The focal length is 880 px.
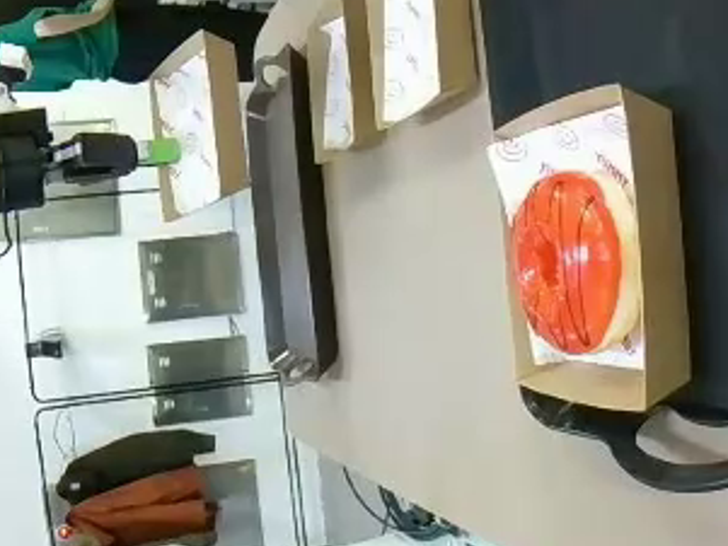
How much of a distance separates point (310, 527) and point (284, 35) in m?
3.713

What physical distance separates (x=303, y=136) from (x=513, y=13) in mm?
495

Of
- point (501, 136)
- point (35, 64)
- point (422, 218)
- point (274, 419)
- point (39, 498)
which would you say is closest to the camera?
point (501, 136)

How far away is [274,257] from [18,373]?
10.964 ft

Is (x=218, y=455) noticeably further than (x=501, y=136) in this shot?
Yes

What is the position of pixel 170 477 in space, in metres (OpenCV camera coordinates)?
(-0.950, 0.981, 4.138)

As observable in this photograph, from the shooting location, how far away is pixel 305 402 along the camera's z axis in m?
1.130

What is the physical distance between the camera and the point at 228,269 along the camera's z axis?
4491 mm

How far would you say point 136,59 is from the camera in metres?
2.976

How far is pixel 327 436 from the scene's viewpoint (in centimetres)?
103.8

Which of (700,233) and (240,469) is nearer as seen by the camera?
(700,233)

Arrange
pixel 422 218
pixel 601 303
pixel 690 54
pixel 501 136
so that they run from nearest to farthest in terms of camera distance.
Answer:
pixel 690 54, pixel 601 303, pixel 501 136, pixel 422 218

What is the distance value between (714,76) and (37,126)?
1.933ft

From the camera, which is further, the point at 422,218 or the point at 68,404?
the point at 68,404

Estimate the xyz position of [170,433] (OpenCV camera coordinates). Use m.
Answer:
(-0.961, 0.781, 4.227)

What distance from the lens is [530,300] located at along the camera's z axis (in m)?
0.460

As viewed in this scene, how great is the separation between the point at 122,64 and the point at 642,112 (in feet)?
9.326

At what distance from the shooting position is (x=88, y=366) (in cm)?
422.3

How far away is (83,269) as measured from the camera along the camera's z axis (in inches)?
168.53

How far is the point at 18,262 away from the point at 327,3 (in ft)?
12.108

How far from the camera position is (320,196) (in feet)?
3.189

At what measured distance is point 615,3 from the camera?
0.420 metres

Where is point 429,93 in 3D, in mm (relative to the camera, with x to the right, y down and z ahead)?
(47, -133, 637)
